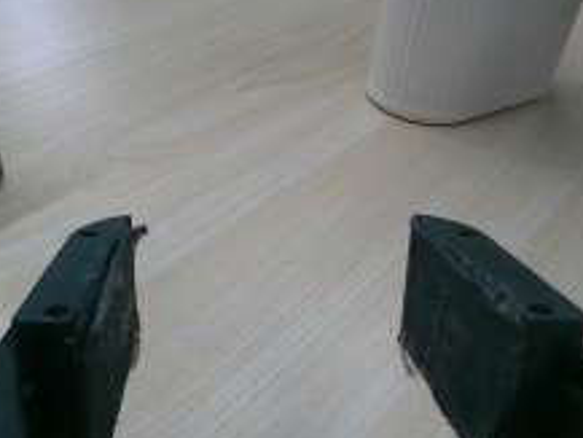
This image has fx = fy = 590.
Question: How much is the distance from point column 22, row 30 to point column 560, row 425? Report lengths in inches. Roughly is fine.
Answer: 15in.

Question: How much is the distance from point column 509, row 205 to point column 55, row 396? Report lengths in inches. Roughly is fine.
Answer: 8in.

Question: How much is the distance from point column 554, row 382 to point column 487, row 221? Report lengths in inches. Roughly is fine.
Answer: 6in.

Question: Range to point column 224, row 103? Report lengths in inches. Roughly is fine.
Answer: 12in.

